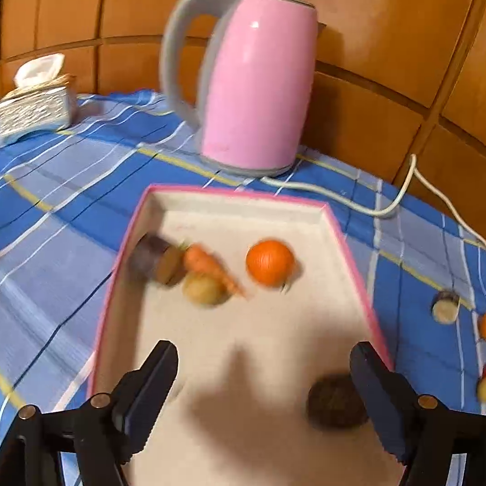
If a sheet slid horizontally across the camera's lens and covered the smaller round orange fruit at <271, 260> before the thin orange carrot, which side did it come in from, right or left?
right
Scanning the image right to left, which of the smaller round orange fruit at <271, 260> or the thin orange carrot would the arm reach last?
the thin orange carrot
